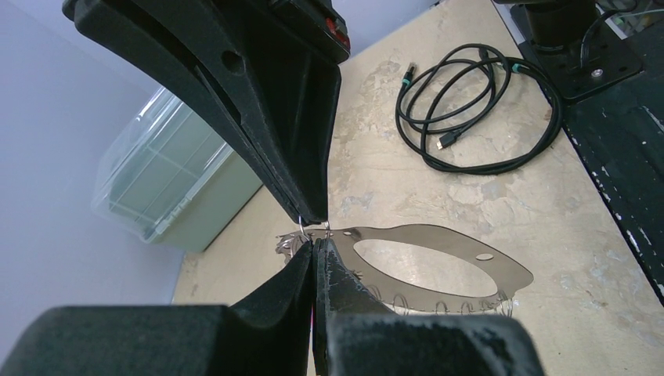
**i need the depth for pixel <620, 81>
Reply in plain English.**
That's 0.337 m.

**Does pixel <409, 209> fall at a range of less than 0.3 m from the camera? Reply YES or NO.**
NO.

**What's the depth to pixel <551, 248>? Reply in plain English.**
0.310 m, roughly.

**distance camera pixel <309, 200>
Reply in plain English.**
Estimated at 0.155 m.

**Is the camera more than 0.3 m away from pixel <115, 196>? Reply YES or NO.**
YES.

